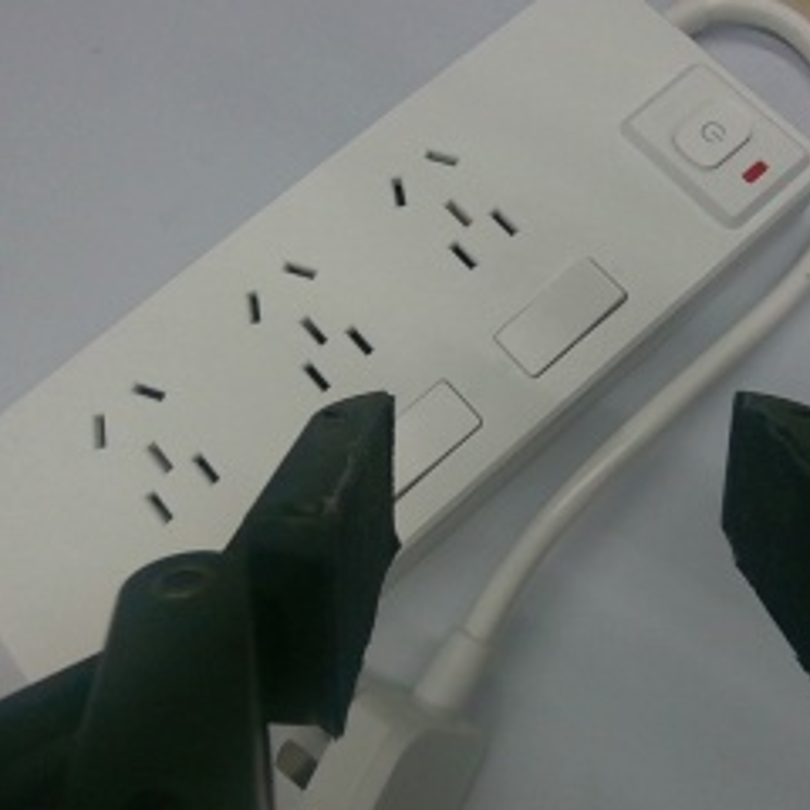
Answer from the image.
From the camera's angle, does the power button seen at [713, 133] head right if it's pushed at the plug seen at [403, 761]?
No
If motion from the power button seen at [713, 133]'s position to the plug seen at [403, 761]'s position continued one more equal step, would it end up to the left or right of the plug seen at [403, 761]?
Left
